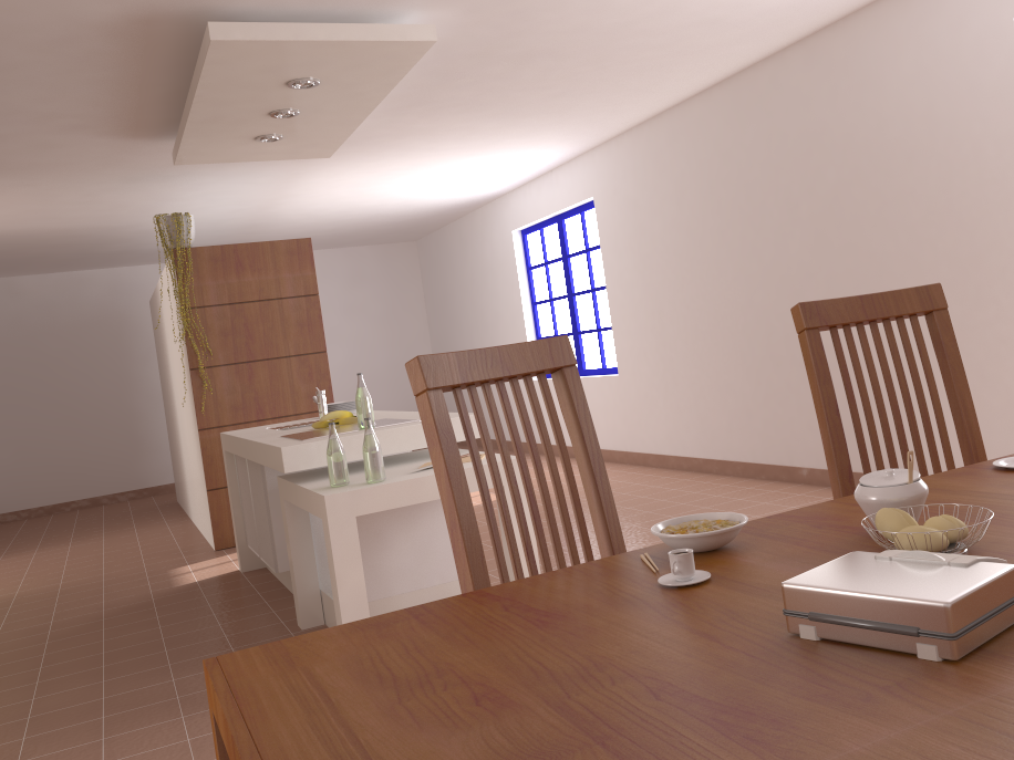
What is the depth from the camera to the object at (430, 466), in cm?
373.4
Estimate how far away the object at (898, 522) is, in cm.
122.1
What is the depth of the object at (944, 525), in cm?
119.3
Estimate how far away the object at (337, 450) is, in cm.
352.9
